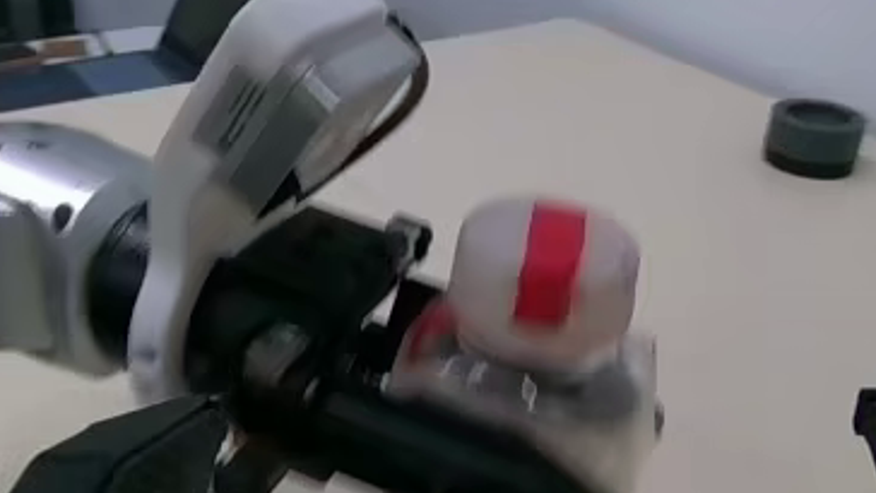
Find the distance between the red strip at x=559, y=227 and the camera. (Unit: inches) approximately 8.3 inches
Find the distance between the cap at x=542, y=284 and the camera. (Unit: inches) approximately 7.9 inches
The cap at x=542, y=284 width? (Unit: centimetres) approximately 4.0 centimetres
